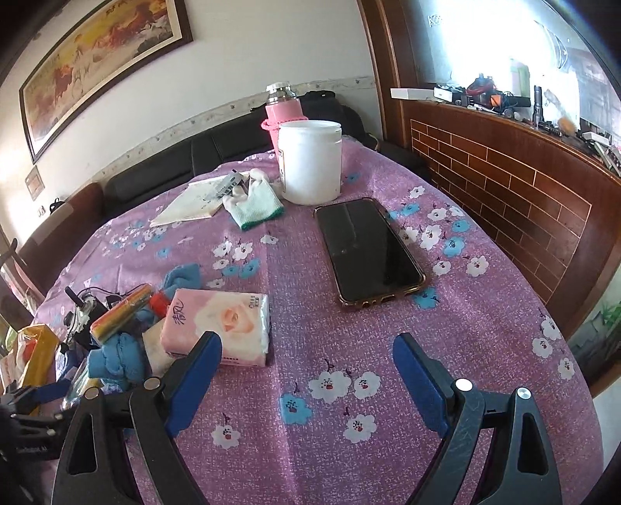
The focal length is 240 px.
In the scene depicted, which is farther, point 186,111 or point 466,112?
point 186,111

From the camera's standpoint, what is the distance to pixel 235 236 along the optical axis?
0.293 meters

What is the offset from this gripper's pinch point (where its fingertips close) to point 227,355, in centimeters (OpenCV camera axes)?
(-5.4, 2.2, 1.7)

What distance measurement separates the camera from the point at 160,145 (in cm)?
131.9

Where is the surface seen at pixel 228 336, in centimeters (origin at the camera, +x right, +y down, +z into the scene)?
(-5.3, 4.6, 15.1)

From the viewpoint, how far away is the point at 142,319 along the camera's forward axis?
184 millimetres

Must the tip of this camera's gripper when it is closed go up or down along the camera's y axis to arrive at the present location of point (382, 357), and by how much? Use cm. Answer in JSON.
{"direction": "down", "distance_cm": 2.4}

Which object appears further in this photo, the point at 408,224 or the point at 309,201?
the point at 309,201

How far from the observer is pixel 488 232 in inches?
26.24

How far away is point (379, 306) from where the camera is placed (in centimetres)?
18.2

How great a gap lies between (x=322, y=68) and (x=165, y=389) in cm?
181.9

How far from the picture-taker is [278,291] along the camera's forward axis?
0.691ft

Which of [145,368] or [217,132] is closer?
[145,368]

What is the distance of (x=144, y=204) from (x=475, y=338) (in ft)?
2.630

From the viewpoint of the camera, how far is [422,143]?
37.24 inches

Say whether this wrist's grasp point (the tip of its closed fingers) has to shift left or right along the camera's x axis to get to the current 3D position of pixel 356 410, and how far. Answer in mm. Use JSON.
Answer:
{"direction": "right", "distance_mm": 30}

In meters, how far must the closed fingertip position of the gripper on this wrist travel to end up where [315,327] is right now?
0.052

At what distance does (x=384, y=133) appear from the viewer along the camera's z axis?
1349 millimetres

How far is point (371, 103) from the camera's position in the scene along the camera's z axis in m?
1.385

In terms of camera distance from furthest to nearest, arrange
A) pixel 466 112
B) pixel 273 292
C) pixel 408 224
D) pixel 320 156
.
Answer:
pixel 466 112, pixel 320 156, pixel 408 224, pixel 273 292

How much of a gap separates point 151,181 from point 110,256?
120.9cm

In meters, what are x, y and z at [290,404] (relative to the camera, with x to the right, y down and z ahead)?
(-0.010, 0.086, 0.133)

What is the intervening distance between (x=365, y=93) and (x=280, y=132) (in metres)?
1.579

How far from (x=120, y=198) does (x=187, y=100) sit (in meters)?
0.827

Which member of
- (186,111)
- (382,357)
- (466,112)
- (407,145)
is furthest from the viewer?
(186,111)

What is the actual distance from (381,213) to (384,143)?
3.919 ft

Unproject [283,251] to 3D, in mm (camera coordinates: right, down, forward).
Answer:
(-24, -18, 252)
